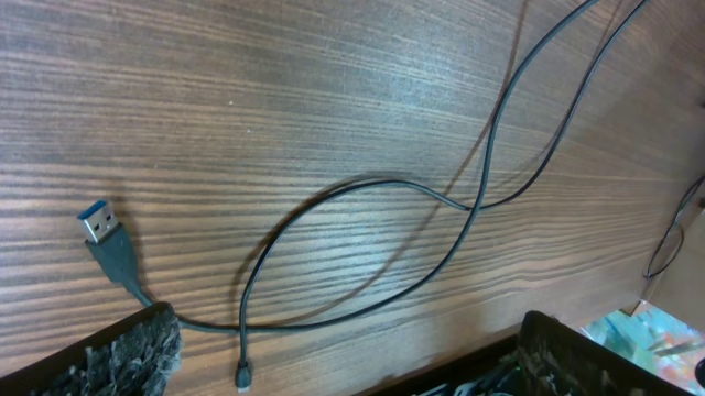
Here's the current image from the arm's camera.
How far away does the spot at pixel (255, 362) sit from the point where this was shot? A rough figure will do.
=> about 239 millimeters
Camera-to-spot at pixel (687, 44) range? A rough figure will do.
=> about 350 millimeters
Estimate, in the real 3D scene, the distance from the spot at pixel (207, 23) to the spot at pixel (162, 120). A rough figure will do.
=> about 43 millimeters
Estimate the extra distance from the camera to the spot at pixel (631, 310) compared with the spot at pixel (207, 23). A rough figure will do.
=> about 620 millimeters
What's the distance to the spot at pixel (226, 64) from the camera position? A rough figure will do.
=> about 150 millimeters
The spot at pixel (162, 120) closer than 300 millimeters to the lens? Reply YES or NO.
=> YES
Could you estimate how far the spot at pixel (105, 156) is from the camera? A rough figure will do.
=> about 142 millimeters
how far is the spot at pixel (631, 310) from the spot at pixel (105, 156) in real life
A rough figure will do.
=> about 967 millimeters
